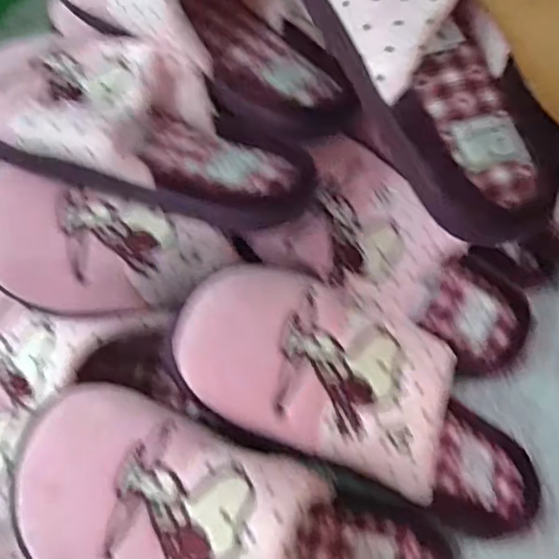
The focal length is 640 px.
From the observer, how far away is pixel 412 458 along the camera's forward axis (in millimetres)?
331

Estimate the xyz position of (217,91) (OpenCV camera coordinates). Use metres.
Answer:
(-0.038, -0.115, 0.385)

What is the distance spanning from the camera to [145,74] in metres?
0.38

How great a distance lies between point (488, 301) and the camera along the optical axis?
1.480ft

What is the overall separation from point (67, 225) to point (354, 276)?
171mm

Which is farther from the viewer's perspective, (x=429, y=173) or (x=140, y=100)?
(x=140, y=100)

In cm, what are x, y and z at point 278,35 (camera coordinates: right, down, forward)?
(-0.1, -16.3, 41.7)

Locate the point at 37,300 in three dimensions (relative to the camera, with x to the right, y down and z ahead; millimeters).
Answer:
(-143, 12, 384)

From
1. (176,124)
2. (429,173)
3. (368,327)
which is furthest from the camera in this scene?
(176,124)

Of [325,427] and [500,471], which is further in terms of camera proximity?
[500,471]

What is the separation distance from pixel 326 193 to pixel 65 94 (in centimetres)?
16.5

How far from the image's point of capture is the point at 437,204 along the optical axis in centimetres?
28.3

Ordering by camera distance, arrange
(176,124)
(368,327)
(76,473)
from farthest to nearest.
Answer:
(176,124)
(368,327)
(76,473)

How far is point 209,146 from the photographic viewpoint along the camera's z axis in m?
0.37

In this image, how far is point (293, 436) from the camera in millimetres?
334

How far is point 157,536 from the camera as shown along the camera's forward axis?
303mm

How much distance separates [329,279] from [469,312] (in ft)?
0.40

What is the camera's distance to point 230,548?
0.29 meters

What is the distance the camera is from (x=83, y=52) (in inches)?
15.63

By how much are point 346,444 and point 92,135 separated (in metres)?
0.21

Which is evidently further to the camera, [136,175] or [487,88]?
[136,175]

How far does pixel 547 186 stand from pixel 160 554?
24.6 cm

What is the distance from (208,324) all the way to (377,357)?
92 millimetres
